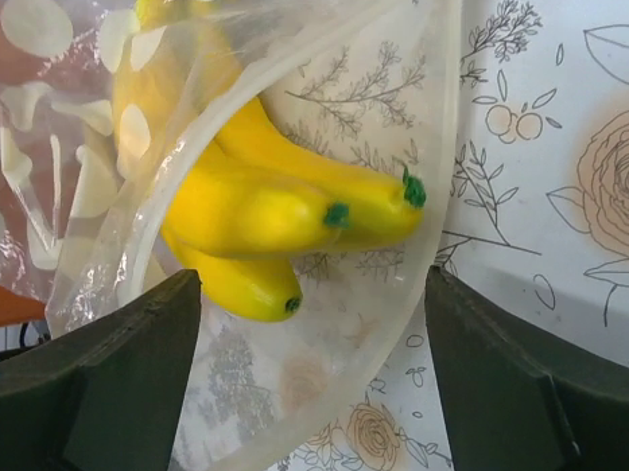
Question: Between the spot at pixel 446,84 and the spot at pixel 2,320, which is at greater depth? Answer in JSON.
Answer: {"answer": "spot at pixel 2,320"}

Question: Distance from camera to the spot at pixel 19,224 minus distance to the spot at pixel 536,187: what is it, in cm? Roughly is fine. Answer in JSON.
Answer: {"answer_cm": 9}

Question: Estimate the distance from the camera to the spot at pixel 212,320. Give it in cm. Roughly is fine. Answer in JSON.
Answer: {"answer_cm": 31}

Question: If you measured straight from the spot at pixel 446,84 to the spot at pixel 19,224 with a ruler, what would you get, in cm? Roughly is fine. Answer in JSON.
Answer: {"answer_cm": 20}

